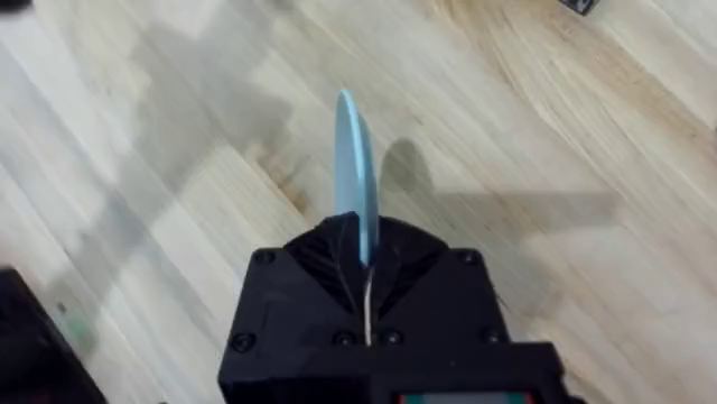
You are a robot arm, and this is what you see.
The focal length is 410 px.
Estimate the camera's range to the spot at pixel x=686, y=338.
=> 0.344 m
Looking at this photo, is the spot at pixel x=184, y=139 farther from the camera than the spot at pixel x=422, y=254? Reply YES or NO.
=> YES
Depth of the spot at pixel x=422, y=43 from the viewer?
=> 0.393 m
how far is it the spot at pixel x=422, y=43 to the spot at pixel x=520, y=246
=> 0.211 m
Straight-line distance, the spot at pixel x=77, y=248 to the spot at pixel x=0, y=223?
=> 0.105 m
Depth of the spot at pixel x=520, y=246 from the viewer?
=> 0.369 m
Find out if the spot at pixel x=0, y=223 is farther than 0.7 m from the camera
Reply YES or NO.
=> NO
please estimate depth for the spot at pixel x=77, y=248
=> 0.447 m
